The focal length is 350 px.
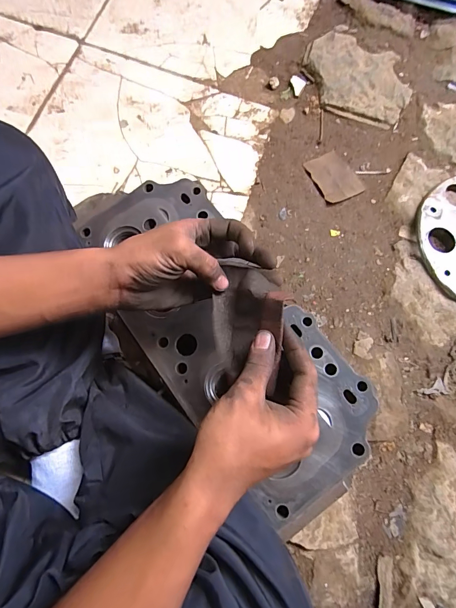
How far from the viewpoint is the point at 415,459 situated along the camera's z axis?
1.663 ft

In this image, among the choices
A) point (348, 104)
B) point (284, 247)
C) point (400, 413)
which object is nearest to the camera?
point (400, 413)

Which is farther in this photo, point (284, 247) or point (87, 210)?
point (284, 247)

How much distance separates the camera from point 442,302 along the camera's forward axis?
0.559 metres

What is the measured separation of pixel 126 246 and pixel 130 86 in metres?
0.512

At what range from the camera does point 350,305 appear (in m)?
0.561

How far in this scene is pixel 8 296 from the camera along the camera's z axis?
0.301 metres

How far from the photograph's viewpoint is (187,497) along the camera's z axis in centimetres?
23.9

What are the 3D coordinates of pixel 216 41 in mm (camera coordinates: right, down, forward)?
(-23, -516, 688)

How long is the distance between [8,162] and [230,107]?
43.9cm

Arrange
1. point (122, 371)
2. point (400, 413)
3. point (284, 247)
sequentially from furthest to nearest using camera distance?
point (284, 247)
point (400, 413)
point (122, 371)

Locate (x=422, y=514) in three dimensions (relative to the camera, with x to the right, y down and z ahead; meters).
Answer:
(0.270, 0.293, 0.485)

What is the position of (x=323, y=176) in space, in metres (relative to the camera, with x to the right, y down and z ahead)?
(0.171, -0.227, 0.623)

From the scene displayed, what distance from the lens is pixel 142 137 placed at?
629 millimetres

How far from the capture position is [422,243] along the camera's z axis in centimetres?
57.9

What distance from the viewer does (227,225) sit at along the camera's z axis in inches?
13.05

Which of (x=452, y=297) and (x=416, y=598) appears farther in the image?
(x=452, y=297)

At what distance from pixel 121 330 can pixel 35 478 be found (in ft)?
0.719

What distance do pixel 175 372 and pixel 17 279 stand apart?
18.0 cm

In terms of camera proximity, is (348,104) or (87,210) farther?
(348,104)

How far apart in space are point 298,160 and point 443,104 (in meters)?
0.305

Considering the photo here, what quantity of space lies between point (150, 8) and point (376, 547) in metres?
1.021

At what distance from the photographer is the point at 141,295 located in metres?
0.315
